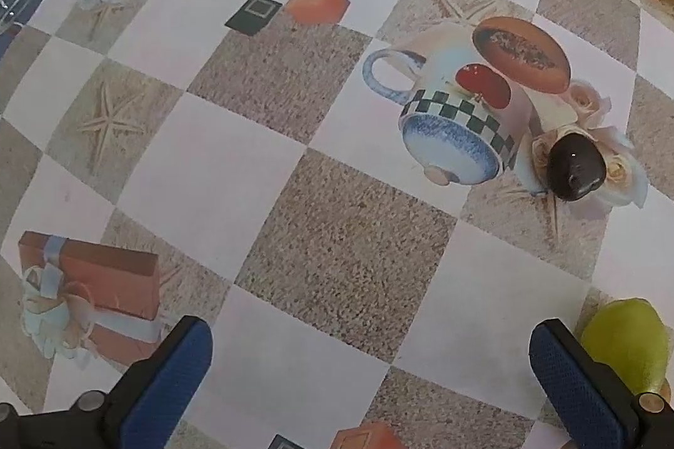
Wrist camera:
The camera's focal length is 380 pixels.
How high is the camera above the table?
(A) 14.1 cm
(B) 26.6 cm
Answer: A
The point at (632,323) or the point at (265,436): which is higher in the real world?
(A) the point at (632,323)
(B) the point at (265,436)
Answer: A
